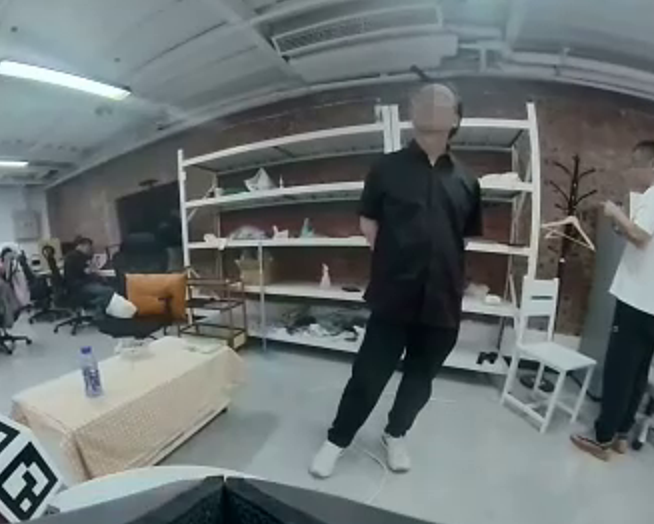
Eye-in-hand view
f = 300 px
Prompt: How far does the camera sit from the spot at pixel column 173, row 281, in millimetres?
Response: ~2235 mm

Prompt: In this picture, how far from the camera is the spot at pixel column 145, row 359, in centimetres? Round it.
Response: ~129 cm

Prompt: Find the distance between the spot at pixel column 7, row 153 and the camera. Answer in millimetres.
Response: ~3091 mm

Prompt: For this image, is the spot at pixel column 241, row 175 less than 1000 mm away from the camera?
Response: no

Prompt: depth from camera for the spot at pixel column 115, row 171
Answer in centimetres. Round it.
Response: ~412 cm

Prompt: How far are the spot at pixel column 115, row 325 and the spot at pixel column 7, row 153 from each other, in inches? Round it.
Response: ~163 in

